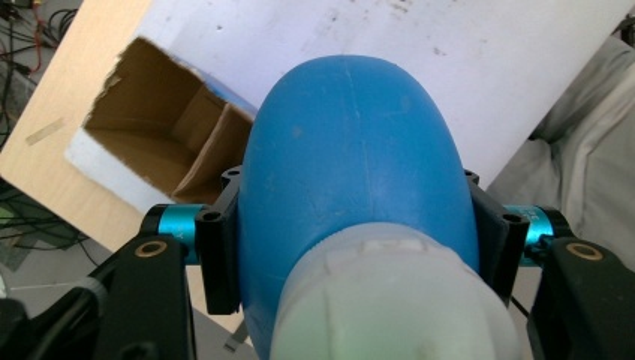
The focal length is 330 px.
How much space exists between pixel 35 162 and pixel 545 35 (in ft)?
2.37

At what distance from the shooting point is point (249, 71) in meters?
0.43

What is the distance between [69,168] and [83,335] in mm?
518

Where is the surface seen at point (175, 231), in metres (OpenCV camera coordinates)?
(-0.037, 0.013, 0.085)

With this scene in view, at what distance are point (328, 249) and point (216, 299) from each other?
3.9 cm

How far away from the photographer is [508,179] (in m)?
0.54

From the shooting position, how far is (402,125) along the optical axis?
82 mm

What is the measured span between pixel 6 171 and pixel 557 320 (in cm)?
65.7

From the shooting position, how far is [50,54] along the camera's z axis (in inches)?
44.48

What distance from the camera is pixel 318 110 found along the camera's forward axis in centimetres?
8.2

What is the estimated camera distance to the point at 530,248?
0.09m

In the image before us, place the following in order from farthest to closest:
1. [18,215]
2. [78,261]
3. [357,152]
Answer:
[78,261] > [18,215] > [357,152]

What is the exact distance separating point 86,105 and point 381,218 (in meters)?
0.53

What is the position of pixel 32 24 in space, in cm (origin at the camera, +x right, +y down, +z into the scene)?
(-98.6, -53.6, 111.7)

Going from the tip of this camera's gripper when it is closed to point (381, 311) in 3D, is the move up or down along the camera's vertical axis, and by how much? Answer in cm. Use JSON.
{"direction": "down", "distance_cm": 1.8}

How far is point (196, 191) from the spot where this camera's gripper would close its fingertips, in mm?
239

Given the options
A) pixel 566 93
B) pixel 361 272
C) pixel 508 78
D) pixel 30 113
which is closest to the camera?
pixel 361 272

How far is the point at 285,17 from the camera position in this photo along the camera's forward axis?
417 millimetres

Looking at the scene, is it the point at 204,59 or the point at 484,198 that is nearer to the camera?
the point at 484,198

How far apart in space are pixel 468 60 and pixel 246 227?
42.6cm

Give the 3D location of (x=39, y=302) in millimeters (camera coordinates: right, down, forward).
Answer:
(-1063, 466, 1234)

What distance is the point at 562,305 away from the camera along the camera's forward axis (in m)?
0.06

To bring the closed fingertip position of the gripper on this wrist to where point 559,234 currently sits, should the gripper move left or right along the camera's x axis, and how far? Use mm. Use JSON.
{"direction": "right", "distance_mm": 54}

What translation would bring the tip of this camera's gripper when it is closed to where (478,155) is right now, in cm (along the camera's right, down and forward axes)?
(20.3, -3.5, 31.8)

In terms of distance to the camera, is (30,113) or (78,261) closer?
(30,113)

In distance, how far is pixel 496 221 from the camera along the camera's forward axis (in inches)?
3.18

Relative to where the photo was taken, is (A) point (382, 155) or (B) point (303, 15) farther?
(B) point (303, 15)
